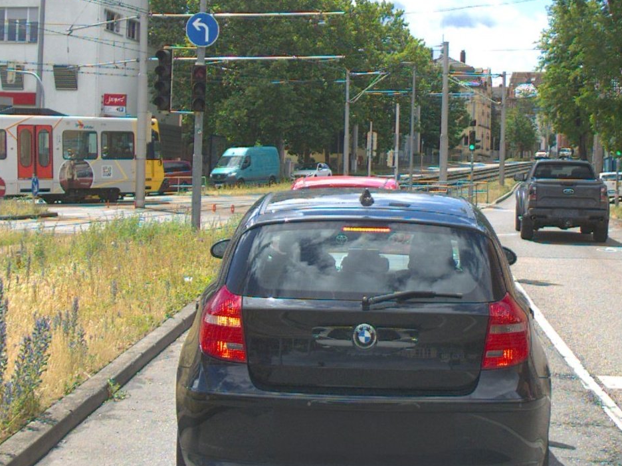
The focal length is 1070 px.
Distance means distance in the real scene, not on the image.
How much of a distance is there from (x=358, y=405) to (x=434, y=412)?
0.30 m

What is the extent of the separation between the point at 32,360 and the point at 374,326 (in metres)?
3.76

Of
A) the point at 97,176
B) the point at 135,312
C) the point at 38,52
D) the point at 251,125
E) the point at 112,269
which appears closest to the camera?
the point at 135,312

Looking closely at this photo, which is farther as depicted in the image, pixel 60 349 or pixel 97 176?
pixel 97 176

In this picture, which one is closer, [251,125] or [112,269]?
[112,269]

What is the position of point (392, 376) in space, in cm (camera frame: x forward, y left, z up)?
(435, -33, -55)

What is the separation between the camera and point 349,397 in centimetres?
442

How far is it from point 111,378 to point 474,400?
3672 millimetres

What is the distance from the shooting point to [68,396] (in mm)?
6743

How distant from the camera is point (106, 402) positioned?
274 inches

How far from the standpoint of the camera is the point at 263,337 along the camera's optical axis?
14.9 ft

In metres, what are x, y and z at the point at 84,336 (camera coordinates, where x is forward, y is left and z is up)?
(8.21, 1.72, -0.75)

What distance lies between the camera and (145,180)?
40.1 metres

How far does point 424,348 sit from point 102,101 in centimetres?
6617

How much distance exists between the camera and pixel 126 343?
870cm

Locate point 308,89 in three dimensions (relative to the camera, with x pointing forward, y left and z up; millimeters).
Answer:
(74346, 203, 9543)

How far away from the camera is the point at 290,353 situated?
4.46m

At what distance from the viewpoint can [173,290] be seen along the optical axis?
11774 millimetres

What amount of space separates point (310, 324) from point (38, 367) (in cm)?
265

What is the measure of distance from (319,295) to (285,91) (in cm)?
6621

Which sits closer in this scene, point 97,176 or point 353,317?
point 353,317

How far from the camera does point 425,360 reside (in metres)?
4.34

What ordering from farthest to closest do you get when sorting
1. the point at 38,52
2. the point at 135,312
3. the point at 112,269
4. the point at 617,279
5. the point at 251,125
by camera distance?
the point at 251,125, the point at 38,52, the point at 617,279, the point at 112,269, the point at 135,312
